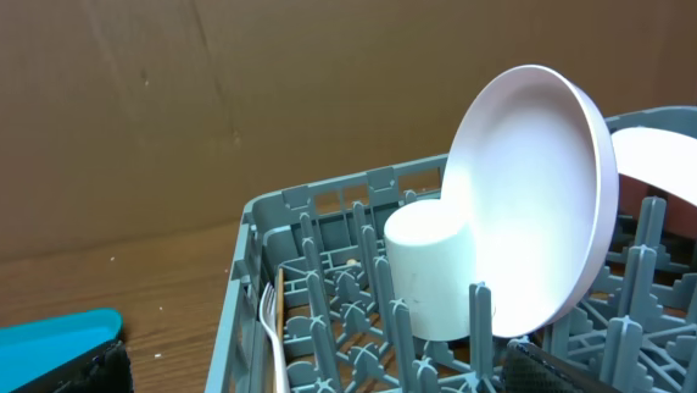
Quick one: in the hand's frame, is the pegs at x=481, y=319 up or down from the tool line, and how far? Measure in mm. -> The up/down offset of the pegs at x=481, y=319 from the tool axis, in the gripper's frame, is 91 mm down.
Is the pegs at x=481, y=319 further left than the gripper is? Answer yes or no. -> No.
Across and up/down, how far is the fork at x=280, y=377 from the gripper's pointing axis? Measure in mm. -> Move the gripper 27 mm to the left and 151 mm down.
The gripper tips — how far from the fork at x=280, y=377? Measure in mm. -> 206 mm away.
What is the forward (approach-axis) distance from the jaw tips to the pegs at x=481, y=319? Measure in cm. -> 13.0 cm ahead.
